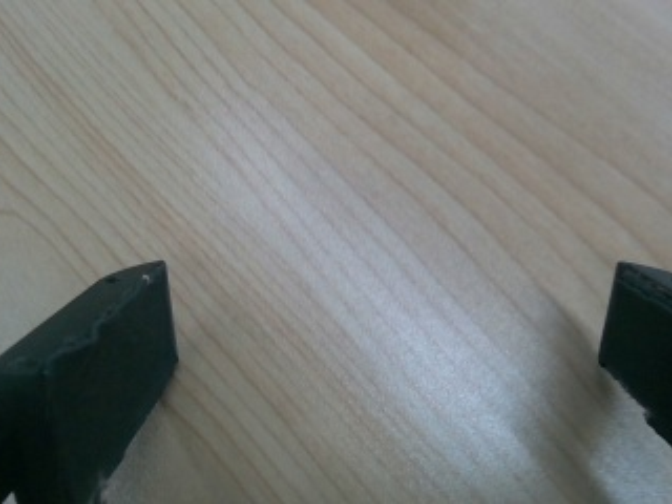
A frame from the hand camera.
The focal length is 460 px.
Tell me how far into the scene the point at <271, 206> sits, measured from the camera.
Roughly 0.116 m

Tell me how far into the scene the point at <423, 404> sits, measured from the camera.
Roughly 0.096 m

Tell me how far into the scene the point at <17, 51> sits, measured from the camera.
Roughly 0.139 m

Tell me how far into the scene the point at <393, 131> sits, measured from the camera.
Roughly 0.127 m

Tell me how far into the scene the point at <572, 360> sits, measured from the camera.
Roughly 0.100 m

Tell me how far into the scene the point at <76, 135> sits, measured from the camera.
Roughly 0.126 m

